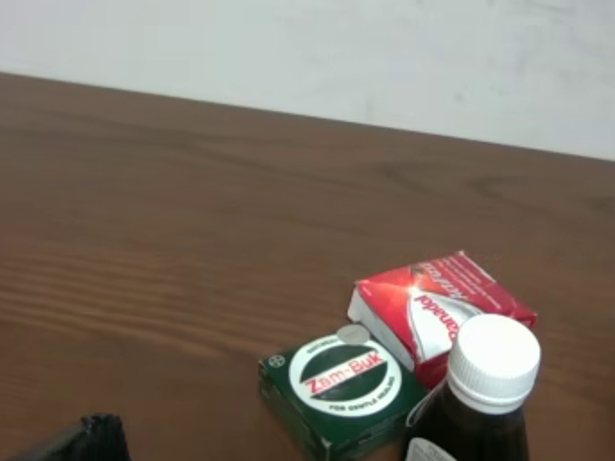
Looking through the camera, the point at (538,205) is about 493 millimetres away.
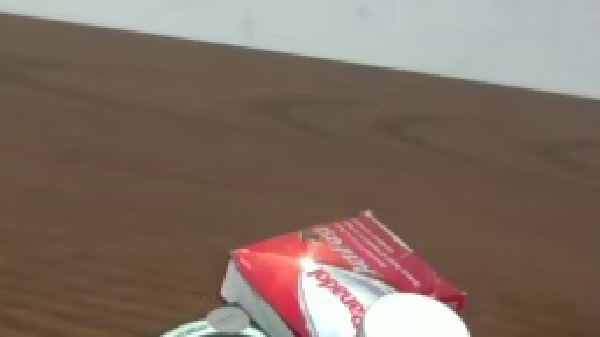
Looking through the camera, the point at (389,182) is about 473 millimetres away.
